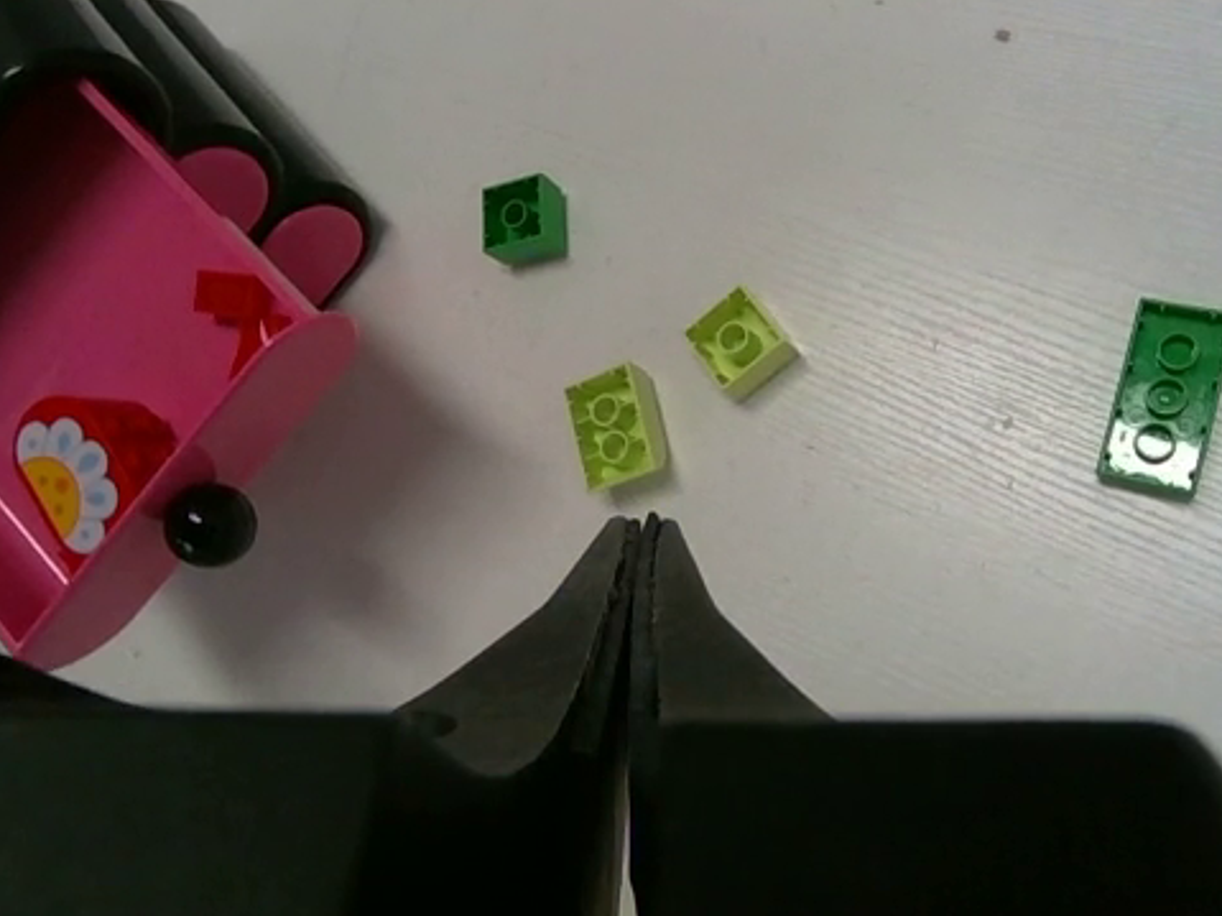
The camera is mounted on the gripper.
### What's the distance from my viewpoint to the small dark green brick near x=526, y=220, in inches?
17.6 in.

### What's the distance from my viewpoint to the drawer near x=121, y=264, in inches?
15.0 in.

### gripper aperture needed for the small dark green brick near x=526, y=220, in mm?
39 mm.

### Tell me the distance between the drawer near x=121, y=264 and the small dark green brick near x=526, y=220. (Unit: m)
0.163 m.

